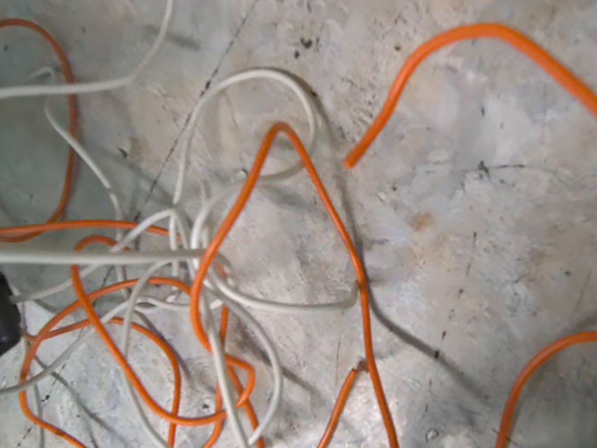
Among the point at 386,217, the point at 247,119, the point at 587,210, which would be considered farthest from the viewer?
the point at 247,119

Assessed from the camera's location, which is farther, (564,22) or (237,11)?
(237,11)

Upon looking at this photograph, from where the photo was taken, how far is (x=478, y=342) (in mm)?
100

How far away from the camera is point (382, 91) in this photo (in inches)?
4.48

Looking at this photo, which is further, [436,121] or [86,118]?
[86,118]

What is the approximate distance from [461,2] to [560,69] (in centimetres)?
2.5

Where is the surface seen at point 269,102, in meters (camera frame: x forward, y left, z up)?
(0.132, 0.006, 0.029)

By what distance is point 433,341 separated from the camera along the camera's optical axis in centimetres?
10.6

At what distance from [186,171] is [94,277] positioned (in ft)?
0.165

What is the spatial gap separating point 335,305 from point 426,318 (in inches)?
0.92

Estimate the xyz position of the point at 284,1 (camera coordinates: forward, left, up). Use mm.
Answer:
(130, 2, 51)

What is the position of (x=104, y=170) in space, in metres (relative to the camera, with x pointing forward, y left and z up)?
(0.170, 0.058, 0.015)

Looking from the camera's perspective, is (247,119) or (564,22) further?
(247,119)

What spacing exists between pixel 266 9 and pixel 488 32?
58 mm

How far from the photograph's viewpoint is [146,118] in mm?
159

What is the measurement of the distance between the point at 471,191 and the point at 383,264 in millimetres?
25

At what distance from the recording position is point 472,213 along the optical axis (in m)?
0.101

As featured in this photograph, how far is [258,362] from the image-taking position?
0.439 feet

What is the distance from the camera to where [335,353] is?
0.120 metres

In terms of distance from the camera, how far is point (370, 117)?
0.115 m

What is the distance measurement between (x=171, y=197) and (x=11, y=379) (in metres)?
0.103

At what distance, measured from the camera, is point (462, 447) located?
10.1 cm

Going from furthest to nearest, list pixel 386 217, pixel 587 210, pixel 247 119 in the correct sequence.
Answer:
pixel 247 119
pixel 386 217
pixel 587 210
